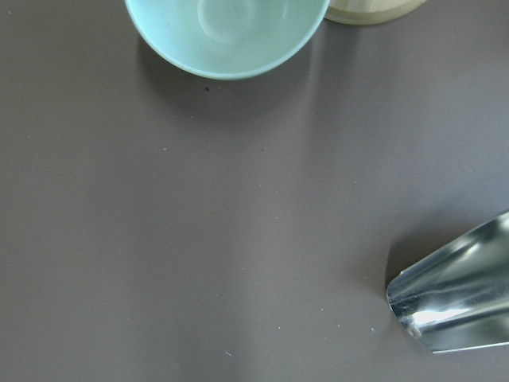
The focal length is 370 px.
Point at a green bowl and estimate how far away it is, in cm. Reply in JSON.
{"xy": [215, 39], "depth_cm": 28.6}
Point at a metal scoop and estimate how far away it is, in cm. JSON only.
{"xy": [449, 300], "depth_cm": 28.1}
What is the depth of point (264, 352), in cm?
30.4
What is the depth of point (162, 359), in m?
0.305
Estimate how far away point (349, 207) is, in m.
0.295
